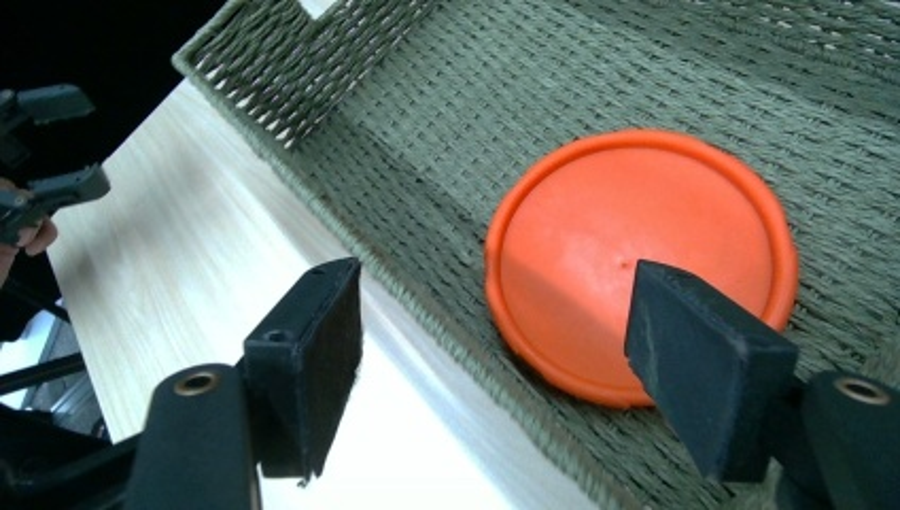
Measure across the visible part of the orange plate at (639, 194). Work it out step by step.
True span ~ 14.7 cm
Opposite edges: (503, 335), (763, 184)
Span in the image = sqrt((763 - 503)**2 + (335 - 184)**2) = 301 px
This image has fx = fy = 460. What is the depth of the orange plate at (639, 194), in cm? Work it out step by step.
Depth = focal length * true span / span in the image = 460 * 14.7 / 301 = 22.5 cm
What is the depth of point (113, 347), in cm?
39.4
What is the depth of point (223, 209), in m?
0.407
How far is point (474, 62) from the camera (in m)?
0.353
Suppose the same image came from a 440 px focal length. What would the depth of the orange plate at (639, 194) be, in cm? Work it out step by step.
Depth = focal length * true span / span in the image = 440 * 14.7 / 301 = 21.5 cm
